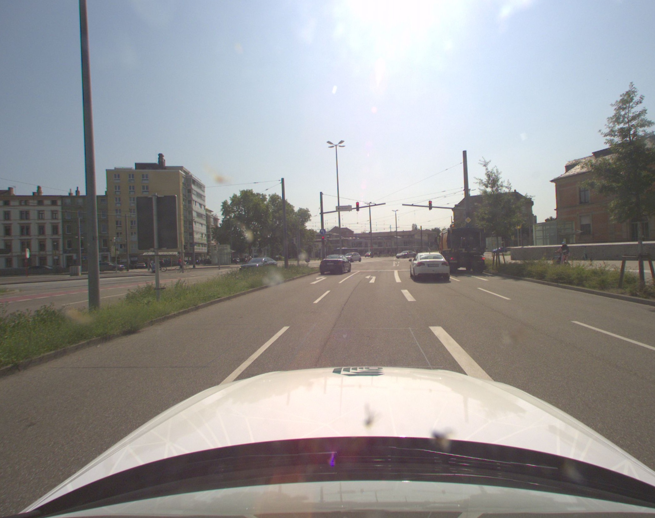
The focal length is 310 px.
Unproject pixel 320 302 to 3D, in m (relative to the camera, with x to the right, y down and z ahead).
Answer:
(-0.17, 1.31, 9.43)

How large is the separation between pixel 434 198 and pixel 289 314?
24.5 m

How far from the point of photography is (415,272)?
50.3 ft

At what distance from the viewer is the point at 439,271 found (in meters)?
14.7

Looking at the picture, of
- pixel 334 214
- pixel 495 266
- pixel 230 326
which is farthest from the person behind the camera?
pixel 334 214

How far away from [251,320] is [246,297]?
3.88 meters

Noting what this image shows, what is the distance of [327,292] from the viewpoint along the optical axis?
11.8 meters

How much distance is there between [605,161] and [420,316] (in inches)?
317

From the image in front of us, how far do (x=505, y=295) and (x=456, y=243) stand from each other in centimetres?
1079

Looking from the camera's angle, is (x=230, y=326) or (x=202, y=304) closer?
(x=230, y=326)

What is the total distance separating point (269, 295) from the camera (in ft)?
37.8

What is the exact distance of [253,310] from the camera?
8497 mm

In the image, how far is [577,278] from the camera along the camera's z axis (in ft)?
35.0

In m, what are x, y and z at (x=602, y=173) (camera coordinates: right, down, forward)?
(8.69, -2.67, 8.85)

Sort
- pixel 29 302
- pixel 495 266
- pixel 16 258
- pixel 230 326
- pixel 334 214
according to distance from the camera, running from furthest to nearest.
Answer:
pixel 16 258, pixel 334 214, pixel 495 266, pixel 29 302, pixel 230 326

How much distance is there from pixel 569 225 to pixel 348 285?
35063 mm

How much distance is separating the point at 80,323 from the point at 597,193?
553 inches

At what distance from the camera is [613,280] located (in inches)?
362

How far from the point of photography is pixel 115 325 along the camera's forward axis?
6.18 meters

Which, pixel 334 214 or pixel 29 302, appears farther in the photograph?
pixel 334 214

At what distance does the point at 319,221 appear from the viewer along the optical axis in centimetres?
2884

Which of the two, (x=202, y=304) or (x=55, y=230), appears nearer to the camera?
(x=202, y=304)

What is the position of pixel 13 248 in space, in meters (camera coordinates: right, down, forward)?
(-68.34, -2.33, 73.45)
